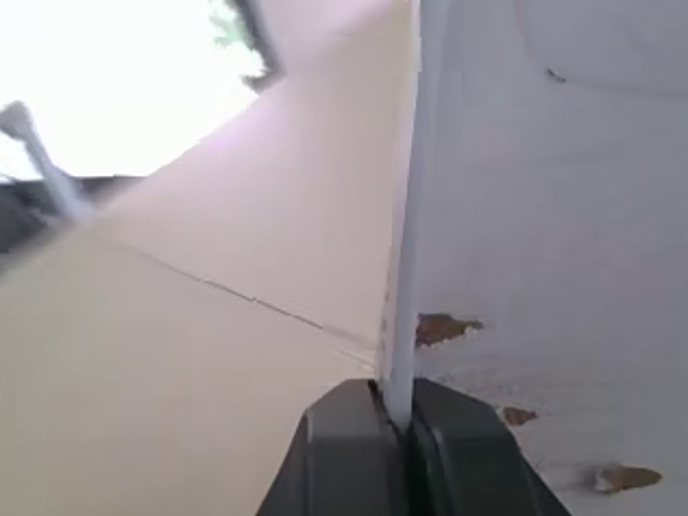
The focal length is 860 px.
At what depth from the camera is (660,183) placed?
0.412 feet

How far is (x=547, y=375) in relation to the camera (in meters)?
0.116

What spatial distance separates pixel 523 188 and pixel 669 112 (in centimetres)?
2.6

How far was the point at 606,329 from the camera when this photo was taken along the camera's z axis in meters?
0.119

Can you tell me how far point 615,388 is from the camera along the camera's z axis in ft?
0.386

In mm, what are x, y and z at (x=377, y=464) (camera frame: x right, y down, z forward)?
(3, 18, 73)

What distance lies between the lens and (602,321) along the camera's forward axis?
0.119 metres

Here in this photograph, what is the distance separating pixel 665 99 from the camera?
12.9 cm

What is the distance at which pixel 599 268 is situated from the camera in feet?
0.395

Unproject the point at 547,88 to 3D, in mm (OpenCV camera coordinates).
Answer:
(28, -24, 125)

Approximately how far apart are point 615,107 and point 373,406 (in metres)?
0.066

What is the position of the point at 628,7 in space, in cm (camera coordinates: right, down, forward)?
(4.1, -3.6, 13.0)

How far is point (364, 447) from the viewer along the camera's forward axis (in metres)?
0.075

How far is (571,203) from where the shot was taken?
12.2 centimetres

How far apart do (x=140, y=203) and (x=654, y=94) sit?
23.93 inches
